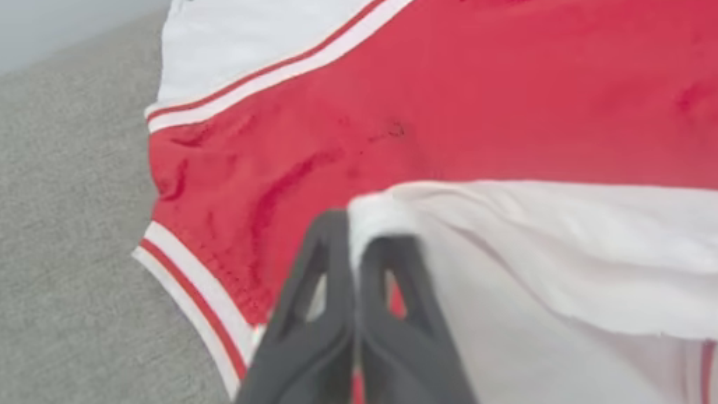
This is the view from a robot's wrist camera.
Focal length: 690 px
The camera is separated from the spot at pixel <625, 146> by 10 inches.
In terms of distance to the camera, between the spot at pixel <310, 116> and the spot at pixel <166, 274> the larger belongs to the spot at pixel <310, 116>.
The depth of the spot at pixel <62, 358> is 9 inches.
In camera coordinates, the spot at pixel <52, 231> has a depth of 11 inches.
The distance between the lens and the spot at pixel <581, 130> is 10 inches.
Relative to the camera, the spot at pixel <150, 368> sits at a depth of 9 inches.
